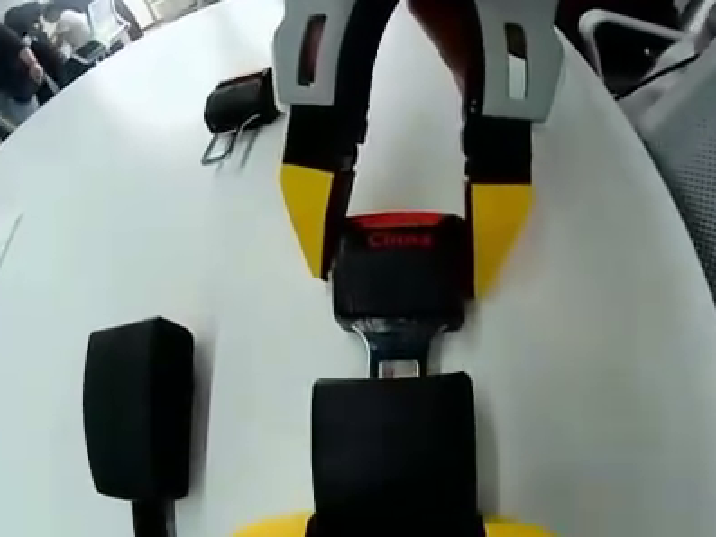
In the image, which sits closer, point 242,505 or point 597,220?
point 242,505

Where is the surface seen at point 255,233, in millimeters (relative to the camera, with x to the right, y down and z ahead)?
(-52, -19, 189)

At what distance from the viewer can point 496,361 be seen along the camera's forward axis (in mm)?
135

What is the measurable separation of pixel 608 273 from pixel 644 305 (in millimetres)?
22

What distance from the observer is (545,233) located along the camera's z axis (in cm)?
15.9

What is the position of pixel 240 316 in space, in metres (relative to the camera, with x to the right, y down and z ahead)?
(-0.053, 0.020, 0.167)

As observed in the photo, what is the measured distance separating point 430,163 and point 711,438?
0.190 meters

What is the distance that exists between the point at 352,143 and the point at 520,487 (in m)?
0.139

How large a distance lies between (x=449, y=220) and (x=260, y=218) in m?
0.100

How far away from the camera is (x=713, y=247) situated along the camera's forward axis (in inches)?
5.74

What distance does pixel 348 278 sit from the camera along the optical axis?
13.9 centimetres

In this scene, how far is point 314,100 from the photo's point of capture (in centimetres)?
12.5

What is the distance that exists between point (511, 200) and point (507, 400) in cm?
7.3

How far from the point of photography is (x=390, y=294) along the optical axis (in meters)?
0.134

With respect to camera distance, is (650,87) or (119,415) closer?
(119,415)

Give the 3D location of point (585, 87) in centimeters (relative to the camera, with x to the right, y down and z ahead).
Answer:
(15.2, -13.6, 21.3)

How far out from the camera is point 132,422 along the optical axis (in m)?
0.121

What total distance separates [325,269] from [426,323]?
1.93 inches

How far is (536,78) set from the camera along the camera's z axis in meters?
0.105

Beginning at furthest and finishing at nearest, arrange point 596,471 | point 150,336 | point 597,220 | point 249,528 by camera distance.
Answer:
point 597,220 > point 150,336 > point 596,471 > point 249,528

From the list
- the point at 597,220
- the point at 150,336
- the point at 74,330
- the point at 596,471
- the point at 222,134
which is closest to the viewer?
the point at 596,471

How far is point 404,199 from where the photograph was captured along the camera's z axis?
0.597ft

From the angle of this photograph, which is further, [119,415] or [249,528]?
[119,415]
